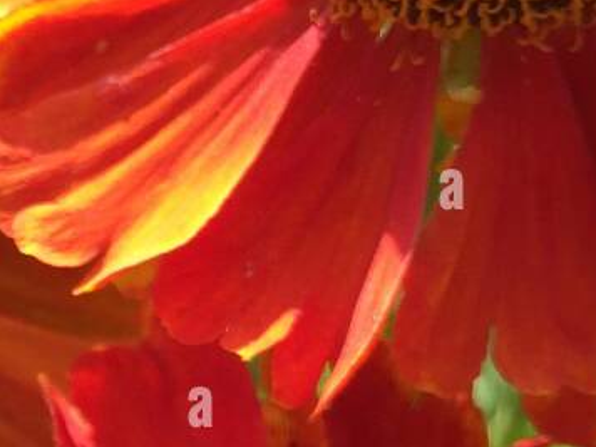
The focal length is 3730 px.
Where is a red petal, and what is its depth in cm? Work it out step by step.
Position in the image: (313, 220)
Edge pixels: (253, 345), (397, 37)
Size in pixels = √((397 − 253)² + (345 − 37)²) = 340 px
Real size ≈ 1.4 cm
Distance = focal length × real size ÷ size in pixels = 3730 × 1.4 ÷ 340 = 15.4 cm
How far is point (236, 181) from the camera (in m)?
0.15
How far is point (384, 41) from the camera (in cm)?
15.3
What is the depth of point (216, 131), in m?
0.15
